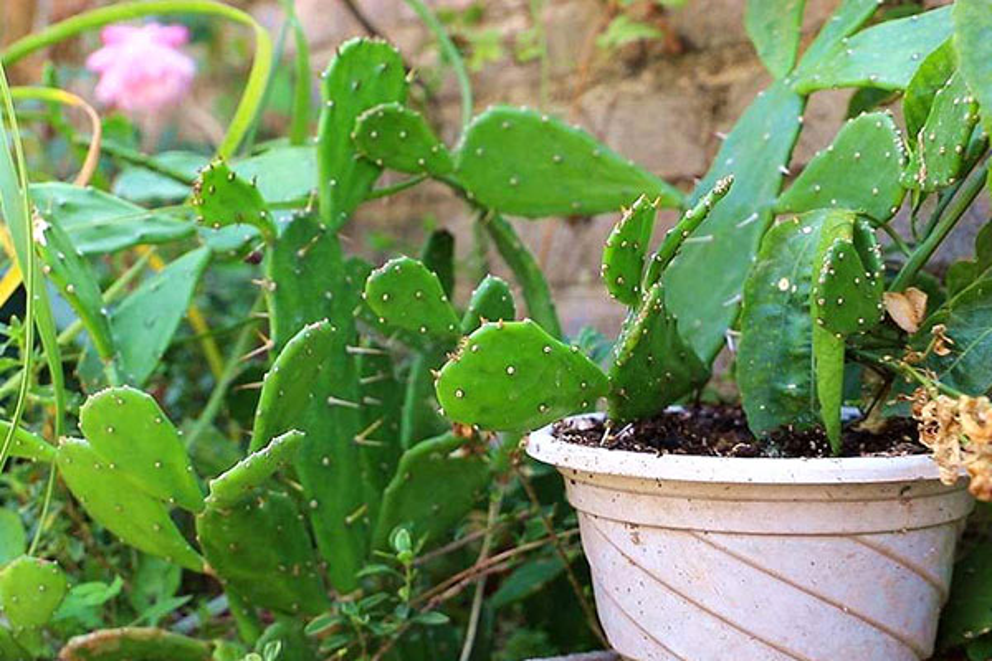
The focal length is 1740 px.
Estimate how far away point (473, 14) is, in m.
1.38
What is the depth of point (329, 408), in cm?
95.3
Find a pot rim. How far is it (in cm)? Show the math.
Location: (728, 466)
Opposite edges: (526, 450), (936, 476)
Apparent span = √((936 - 526)² + (476 - 450)²) = 411 px
Real span ≈ 18.4 cm
Distance from the camera = focal length · real span / apparent span = 1740 · 18.4 / 411 = 77.9 cm
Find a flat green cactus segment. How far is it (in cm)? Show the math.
Location: (731, 222)
Opposite edges: (691, 344), (781, 83)
Apparent span = √((781 - 691)² + (344 - 83)²) = 276 px
Real span ≈ 15.3 cm
Distance from the camera = focal length · real span / apparent span = 1740 · 15.3 / 276 = 96.5 cm
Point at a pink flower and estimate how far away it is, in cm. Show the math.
Location: (143, 66)
Opposite edges: (90, 70), (192, 61)
Apparent span = √((192 - 90)² + (70 - 61)²) = 102 px
Real span ≈ 8.4 cm
Distance from the camera = focal length · real span / apparent span = 1740 · 8.4 / 102 = 143.3 cm
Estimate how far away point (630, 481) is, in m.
0.81
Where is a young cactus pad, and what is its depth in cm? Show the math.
Location: (548, 167)
Opposite edges: (460, 149), (680, 197)
Apparent span = √((680 - 460)² + (197 - 149)²) = 225 px
Real span ≈ 13.0 cm
Distance from the camera = focal length · real span / apparent span = 1740 · 13.0 / 225 = 100.5 cm
